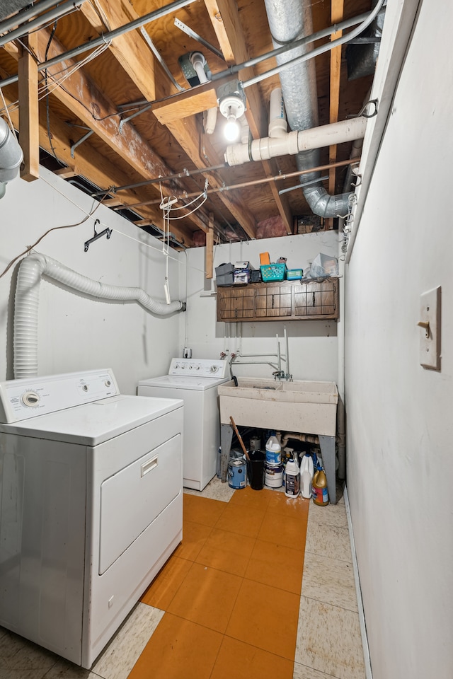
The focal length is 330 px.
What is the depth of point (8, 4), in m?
0.694
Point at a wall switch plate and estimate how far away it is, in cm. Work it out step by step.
Location: (429, 329)
Endpoints: (429, 368), (430, 290)
Size in the image = √((430 - 429)² + (368 - 290)²) = 78 px
Actual size ≈ 11.4 cm
Distance = focal length · actual size / size in the image = 330 · 11.4 / 78 = 48.2 cm
